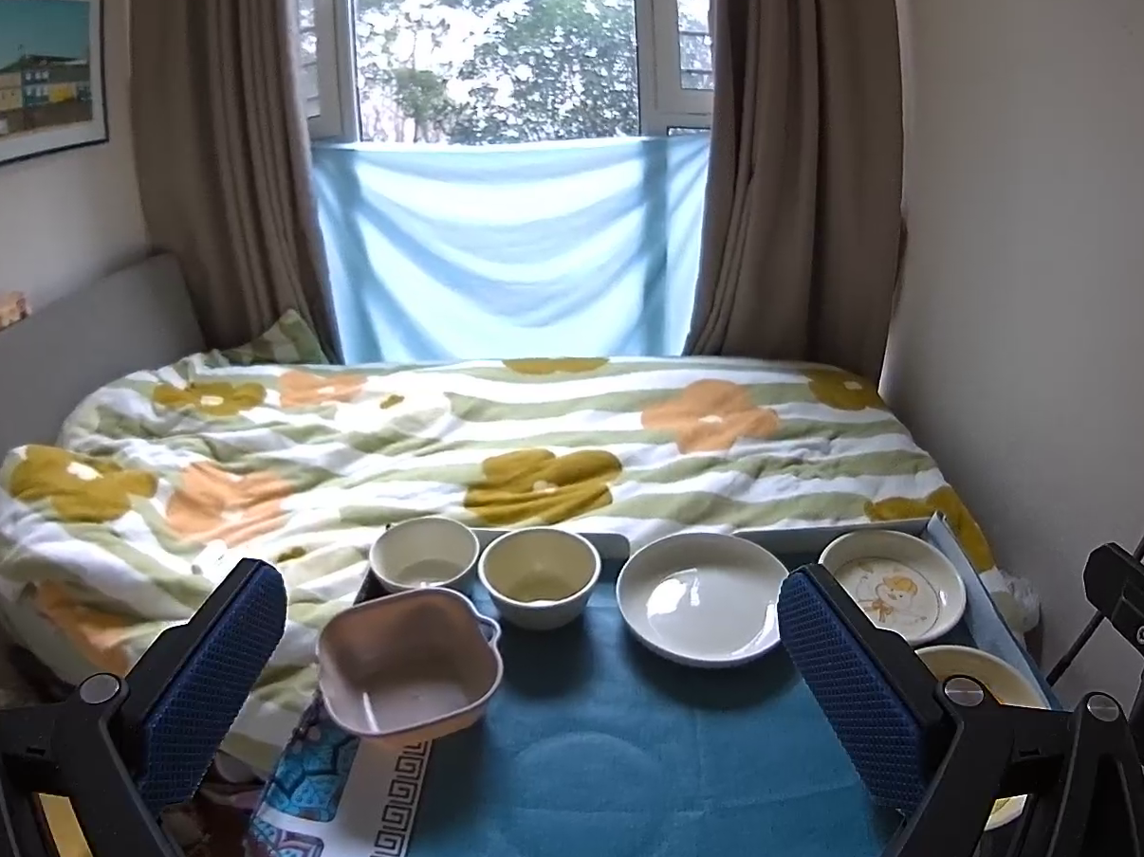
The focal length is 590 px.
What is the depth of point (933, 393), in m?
1.19
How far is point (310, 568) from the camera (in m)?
0.85
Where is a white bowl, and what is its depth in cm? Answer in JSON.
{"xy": [424, 555], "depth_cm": 61.4}
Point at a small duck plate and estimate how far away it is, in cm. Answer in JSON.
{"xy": [894, 585], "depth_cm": 52.9}
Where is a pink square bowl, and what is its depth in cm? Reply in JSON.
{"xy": [408, 664], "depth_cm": 50.0}
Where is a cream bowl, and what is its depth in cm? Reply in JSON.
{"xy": [541, 574], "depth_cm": 58.5}
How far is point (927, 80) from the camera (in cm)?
103.5
